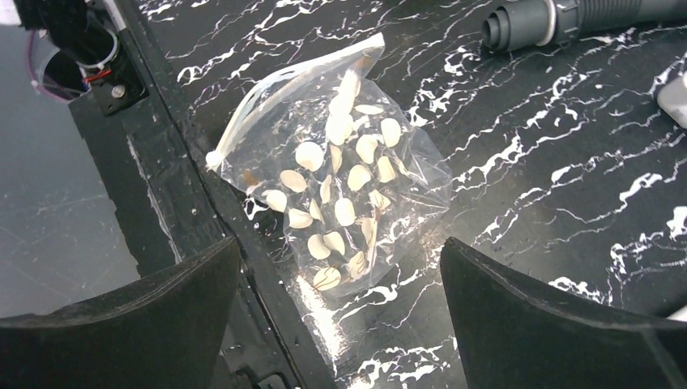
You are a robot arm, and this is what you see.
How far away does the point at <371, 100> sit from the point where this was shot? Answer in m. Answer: Roughly 0.366 m
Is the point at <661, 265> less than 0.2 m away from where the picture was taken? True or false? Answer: False
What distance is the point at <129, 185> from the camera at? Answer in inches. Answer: Roughly 18.2 in
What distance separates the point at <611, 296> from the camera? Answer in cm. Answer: Roughly 36.9 cm
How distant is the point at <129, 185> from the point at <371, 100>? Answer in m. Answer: Roughly 0.339 m
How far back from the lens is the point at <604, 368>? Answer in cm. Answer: Roughly 5.6 cm
